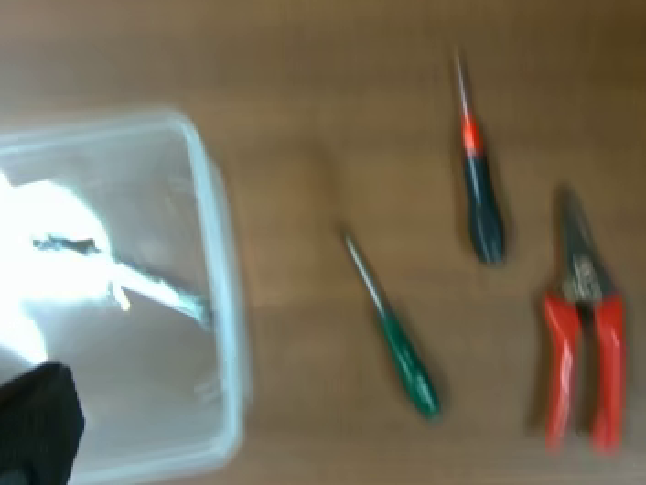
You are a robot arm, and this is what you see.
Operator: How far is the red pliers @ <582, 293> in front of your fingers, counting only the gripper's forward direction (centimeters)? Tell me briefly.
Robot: Approx. 25.6 centimetres.
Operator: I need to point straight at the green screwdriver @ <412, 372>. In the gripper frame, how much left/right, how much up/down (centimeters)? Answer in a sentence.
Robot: The sideways and vertical offset from the gripper's axis to the green screwdriver @ <412, 372> is 3.0 centimetres to the right and 20.1 centimetres down.
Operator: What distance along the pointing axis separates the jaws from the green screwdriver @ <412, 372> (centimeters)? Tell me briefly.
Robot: Approx. 22.5 centimetres.
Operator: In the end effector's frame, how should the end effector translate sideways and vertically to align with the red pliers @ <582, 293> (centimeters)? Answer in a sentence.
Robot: In gripper coordinates, pointing the fingers straight at the red pliers @ <582, 293> calls for a shift of 14.3 centimetres to the right and 16.1 centimetres down.
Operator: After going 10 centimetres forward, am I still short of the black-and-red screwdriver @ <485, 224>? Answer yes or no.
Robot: yes
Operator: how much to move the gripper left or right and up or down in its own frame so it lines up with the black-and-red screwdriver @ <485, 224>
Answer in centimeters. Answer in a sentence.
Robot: Move the gripper 7.8 centimetres to the right and 11.8 centimetres down.
